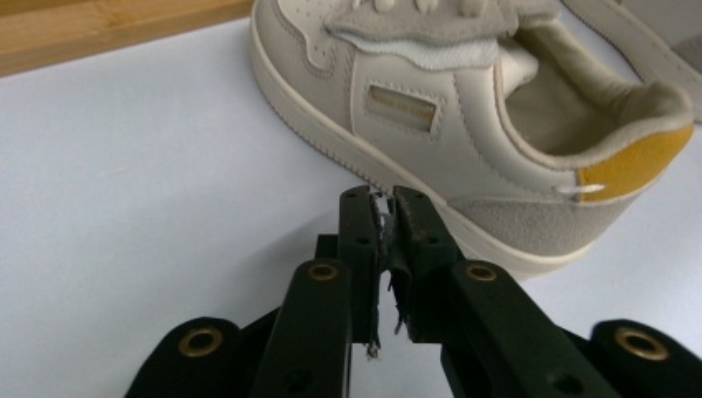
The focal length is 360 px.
Operator: Tell me the distance between the camera and the spot at pixel x=383, y=320. (in millimeters) Return JSON.
Robot: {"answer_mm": 119}
Operator: If I drew a straight line from the spot at pixel x=480, y=95 to the spot at pixel x=27, y=305, how long would it be (millimeters)? Return JSON.
Robot: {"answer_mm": 146}
Operator: Give me the depth of the spot at pixel x=27, y=305. (in millimeters) Return JSON.
Robot: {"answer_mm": 103}
Operator: Estimate depth: the spot at pixel x=307, y=108. (in millimeters) Return JSON.
Robot: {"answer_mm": 138}
Operator: how far away is the spot at pixel x=171, y=364 from the camera in this shot
(in millimeters) Return JSON.
Robot: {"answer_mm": 50}
Operator: What's the distance to the spot at pixel x=38, y=214 from the camera position (millimeters)? Return JSON.
Robot: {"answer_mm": 116}
